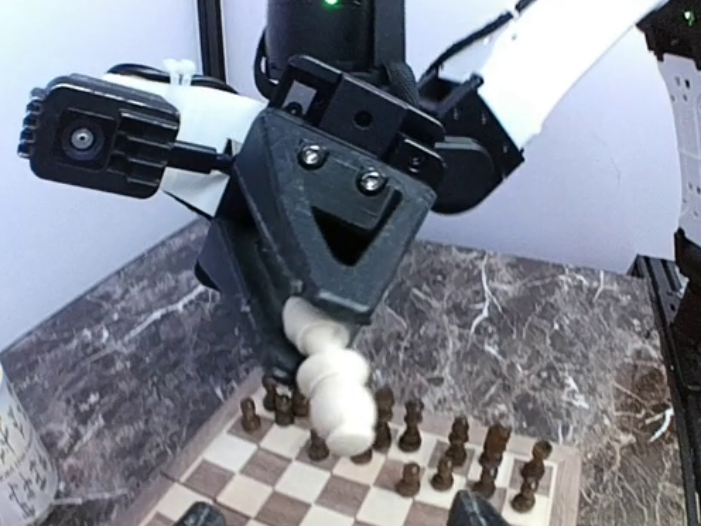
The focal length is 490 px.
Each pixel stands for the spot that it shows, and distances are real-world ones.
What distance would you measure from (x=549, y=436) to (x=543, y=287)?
25.4 centimetres

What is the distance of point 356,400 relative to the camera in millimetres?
93

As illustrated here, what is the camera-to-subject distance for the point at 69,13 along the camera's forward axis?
0.499 m

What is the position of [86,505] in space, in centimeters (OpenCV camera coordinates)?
(-20.3, 18.9, 30.6)

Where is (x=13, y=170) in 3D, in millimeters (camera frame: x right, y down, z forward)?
(-403, -112, 477)

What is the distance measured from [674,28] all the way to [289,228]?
34.5 centimetres

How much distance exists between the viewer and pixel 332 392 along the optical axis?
0.312 feet

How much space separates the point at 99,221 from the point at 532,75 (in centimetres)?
59.9

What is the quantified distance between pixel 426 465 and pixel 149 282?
1.467 feet

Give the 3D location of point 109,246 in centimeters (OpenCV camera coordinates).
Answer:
(-35.3, -2.4, 65.2)

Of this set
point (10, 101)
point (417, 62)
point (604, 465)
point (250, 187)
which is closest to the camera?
point (250, 187)

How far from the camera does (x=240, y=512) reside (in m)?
0.290

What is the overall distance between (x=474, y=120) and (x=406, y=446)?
23.0cm

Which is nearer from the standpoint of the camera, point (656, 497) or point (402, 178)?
point (402, 178)

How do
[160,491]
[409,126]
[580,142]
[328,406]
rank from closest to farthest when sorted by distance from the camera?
[328,406]
[409,126]
[160,491]
[580,142]

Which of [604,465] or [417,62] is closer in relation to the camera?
[604,465]

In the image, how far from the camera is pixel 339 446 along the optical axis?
0.089 metres

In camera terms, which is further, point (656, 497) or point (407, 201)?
point (656, 497)

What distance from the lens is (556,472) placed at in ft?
1.024

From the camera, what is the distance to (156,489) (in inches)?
11.84

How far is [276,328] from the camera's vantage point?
0.399 feet

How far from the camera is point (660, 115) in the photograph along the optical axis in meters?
0.567

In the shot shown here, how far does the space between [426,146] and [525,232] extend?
0.604 meters
